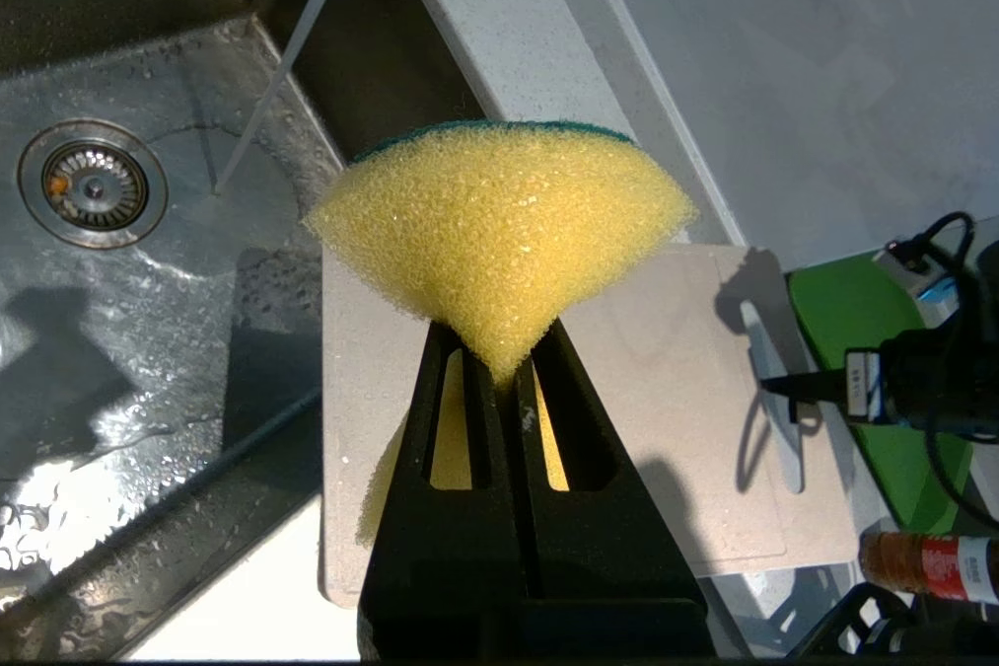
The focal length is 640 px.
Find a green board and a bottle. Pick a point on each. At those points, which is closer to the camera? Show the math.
Green board: pixel (857, 309), depth: about 67.4 cm
Bottle: pixel (945, 565), depth: about 59.6 cm
Depths: 59.6 < 67.4
Closer to the camera: bottle
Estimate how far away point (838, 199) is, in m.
0.46
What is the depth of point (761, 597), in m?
0.53
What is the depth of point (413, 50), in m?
0.43
